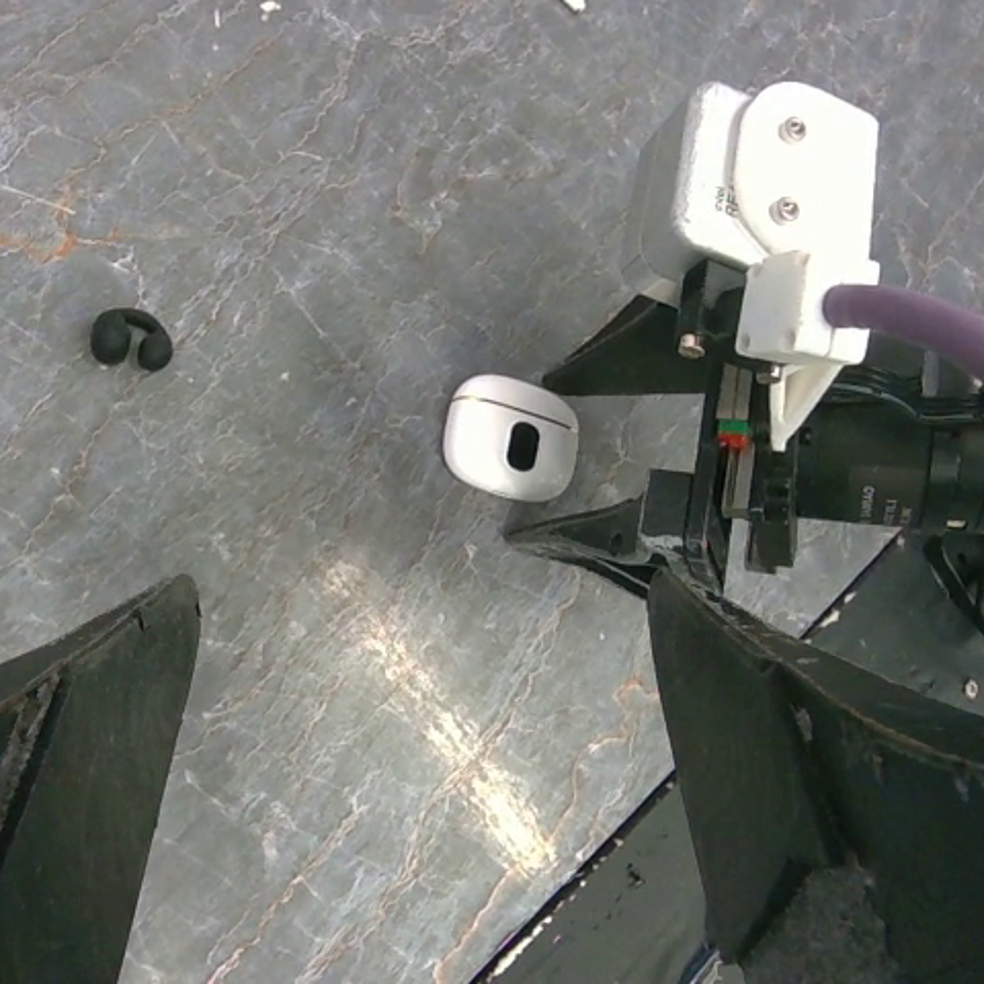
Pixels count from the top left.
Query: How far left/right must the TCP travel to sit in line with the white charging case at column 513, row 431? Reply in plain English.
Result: The left-right offset of the white charging case with respect to the end effector is 32 millimeters to the right.
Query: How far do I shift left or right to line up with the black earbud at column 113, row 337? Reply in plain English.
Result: The lateral move that lines the hand up with the black earbud at column 113, row 337 is 104 millimeters to the left.
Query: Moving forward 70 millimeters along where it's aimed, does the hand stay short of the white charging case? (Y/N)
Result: Y
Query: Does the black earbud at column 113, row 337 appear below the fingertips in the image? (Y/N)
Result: N.
